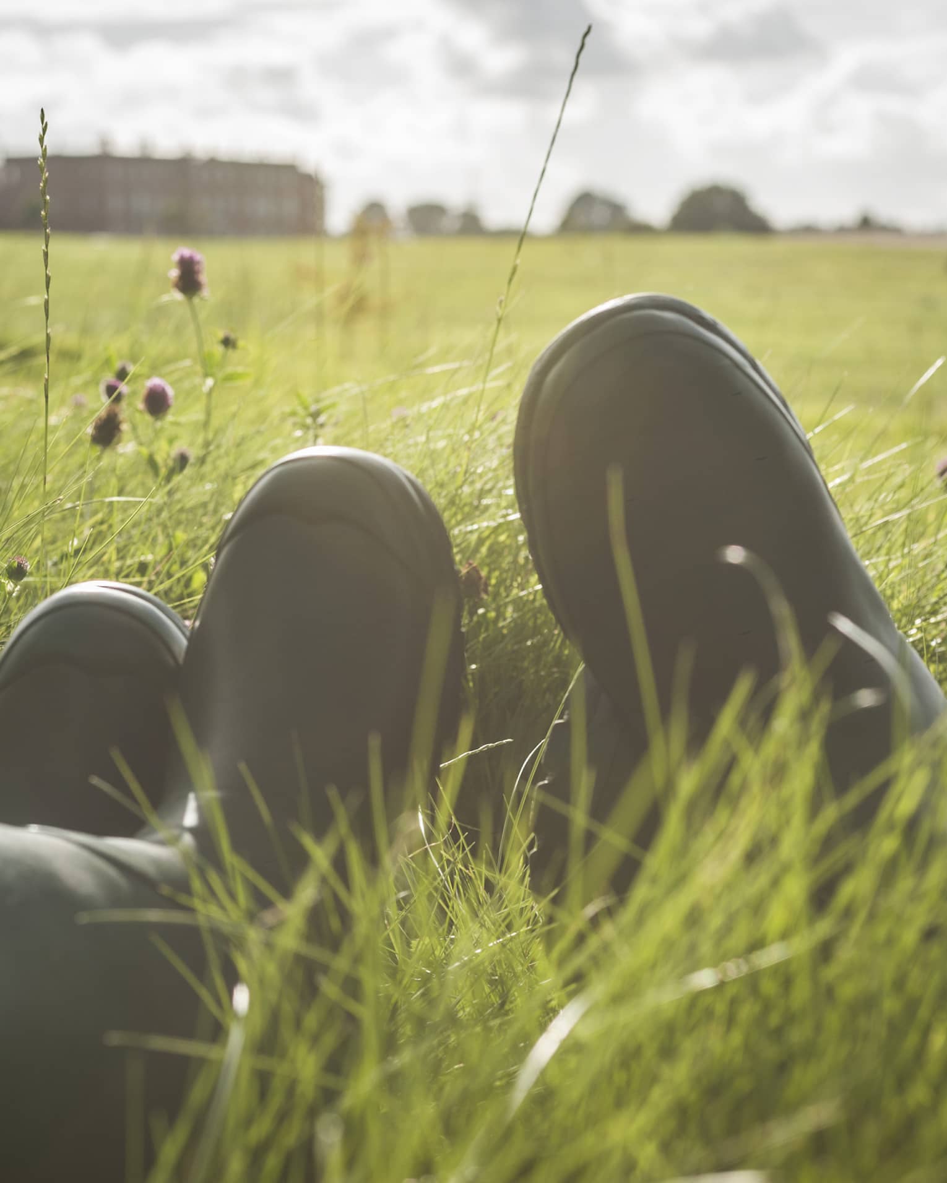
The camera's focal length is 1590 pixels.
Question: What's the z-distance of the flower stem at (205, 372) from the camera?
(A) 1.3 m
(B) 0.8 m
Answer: A

